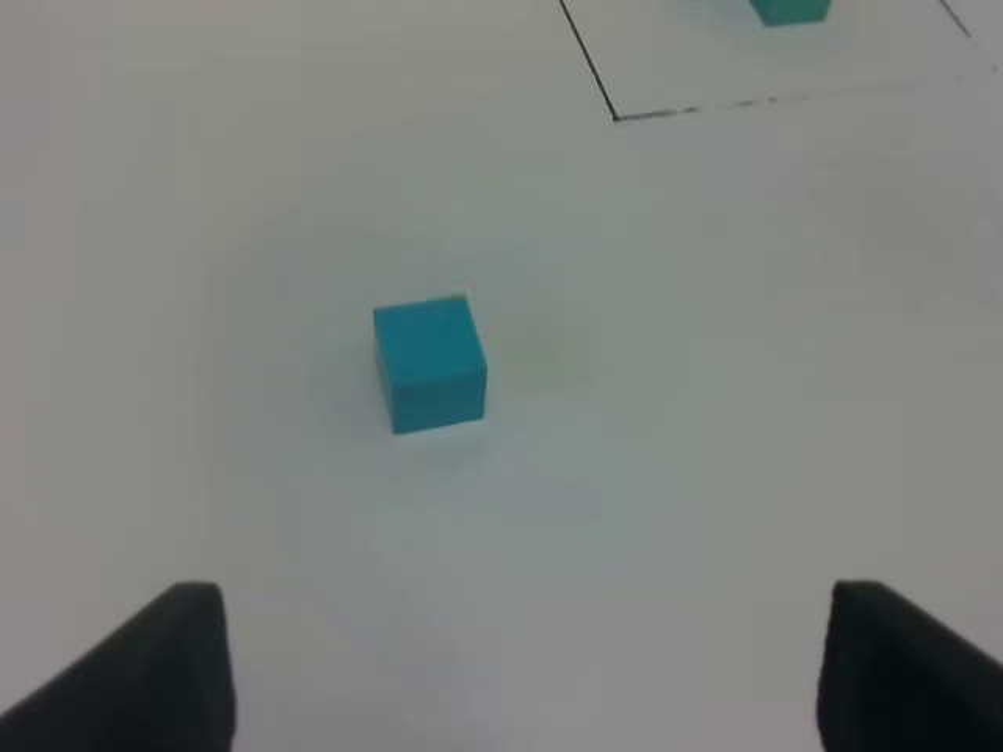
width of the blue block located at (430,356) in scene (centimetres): 4
